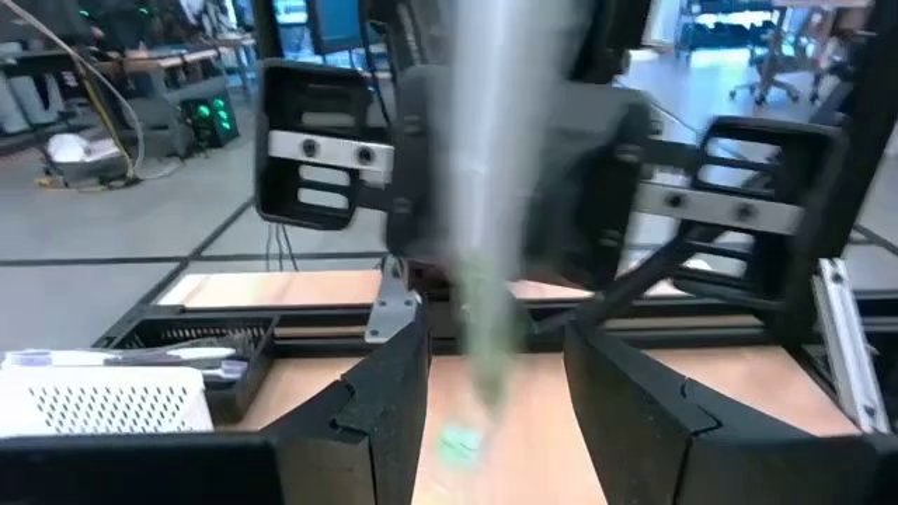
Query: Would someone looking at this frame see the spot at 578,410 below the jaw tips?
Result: yes
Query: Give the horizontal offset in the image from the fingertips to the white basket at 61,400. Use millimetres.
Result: 338 to the left
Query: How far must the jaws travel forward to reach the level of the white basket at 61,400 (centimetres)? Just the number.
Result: 21.4
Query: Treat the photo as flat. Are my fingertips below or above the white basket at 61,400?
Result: above
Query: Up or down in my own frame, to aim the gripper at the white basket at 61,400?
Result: down
